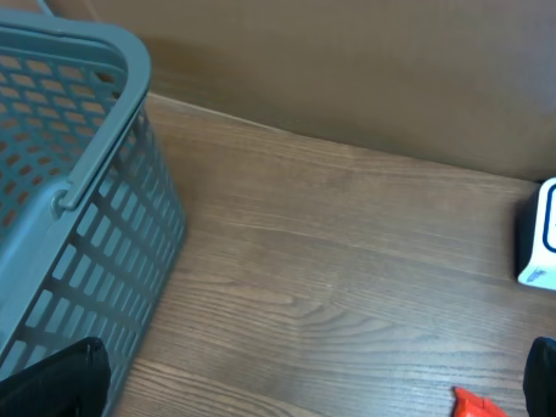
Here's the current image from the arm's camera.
**Question:** Is the basket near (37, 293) found on the right side of the jaws from the camera's view? (yes/no)
**Answer:** No.

**Question:** fingertips to the basket, forward component along the tool axis only? [cm] Tell me briefly.
**Answer:** 13.7 centimetres.

